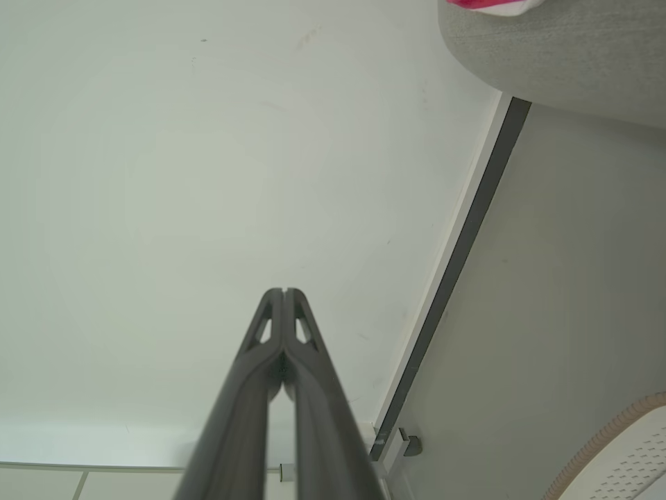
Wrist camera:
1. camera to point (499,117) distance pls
26 in, roughly.
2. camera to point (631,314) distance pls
19 in, roughly.
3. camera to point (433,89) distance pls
25 in, roughly.
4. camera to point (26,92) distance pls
20 in, roughly.
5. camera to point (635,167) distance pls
19 in, roughly.
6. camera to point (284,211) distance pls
27 in, roughly.
